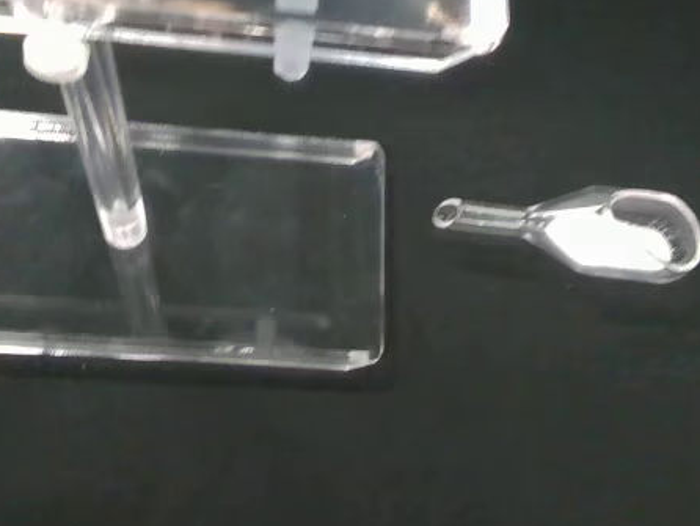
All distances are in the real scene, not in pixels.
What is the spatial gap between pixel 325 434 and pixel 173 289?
7.9 centimetres

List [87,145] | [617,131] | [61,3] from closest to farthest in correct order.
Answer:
[61,3] → [87,145] → [617,131]

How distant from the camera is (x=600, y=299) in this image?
380 mm

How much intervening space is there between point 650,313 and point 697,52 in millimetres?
133

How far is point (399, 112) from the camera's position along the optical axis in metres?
0.40

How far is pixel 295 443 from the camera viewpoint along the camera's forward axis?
0.34 meters

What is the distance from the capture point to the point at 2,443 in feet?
1.08

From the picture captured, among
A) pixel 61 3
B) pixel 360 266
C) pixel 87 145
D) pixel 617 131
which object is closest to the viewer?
pixel 61 3

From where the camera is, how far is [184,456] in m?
0.34

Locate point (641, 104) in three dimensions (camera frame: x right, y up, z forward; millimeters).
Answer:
(127, 69, 421)

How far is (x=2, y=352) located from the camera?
0.34 meters

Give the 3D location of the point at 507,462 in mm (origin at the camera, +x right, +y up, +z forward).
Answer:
(57, -73, 349)

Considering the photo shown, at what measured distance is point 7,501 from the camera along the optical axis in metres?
0.32

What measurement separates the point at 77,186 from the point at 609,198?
20.4 centimetres

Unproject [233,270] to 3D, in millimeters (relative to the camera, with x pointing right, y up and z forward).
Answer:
(-45, -3, 365)

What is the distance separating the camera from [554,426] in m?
0.36

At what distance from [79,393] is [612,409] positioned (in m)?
0.20

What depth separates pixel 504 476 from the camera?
34.7cm

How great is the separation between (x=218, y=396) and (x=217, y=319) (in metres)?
0.03

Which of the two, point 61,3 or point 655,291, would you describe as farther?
point 655,291

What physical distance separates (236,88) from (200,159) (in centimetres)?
3.8

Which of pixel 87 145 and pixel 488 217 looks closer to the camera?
pixel 87 145

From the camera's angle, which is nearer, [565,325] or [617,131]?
[565,325]
